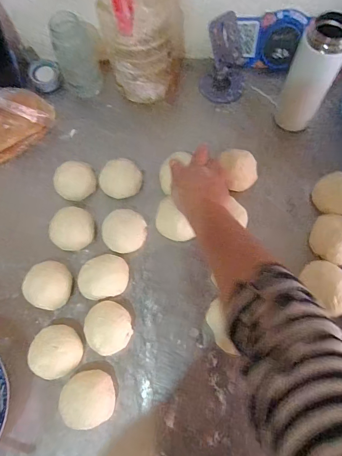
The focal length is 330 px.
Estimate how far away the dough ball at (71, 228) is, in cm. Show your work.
Edges: (48, 229), (94, 228)
Physical span ~ 7.2 cm
Span in pixels = sqrt((94 - 48)**2 + (229 - 228)**2) = 46 px
Depth = focal length * physical span / span in pixels = 330 * 7.2 / 46 = 51.7 cm
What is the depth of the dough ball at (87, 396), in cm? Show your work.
Edges: (86, 370), (86, 430)
Physical span ~ 7.8 cm
Span in pixels = 430 - 370 = 60 px
Depth = focal length * physical span / span in pixels = 330 * 7.8 / 60 = 42.9 cm
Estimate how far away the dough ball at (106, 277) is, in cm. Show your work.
Edges: (77, 277), (129, 277)
Physical span ~ 7.5 cm
Span in pixels = 129 - 77 = 52 px
Depth = focal length * physical span / span in pixels = 330 * 7.5 / 52 = 47.6 cm
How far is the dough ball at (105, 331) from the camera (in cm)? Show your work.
Edges: (107, 300), (107, 356)
Physical span ~ 7.9 cm
Span in pixels = 356 - 300 = 56 px
Depth = focal length * physical span / span in pixels = 330 * 7.9 / 56 = 46.6 cm
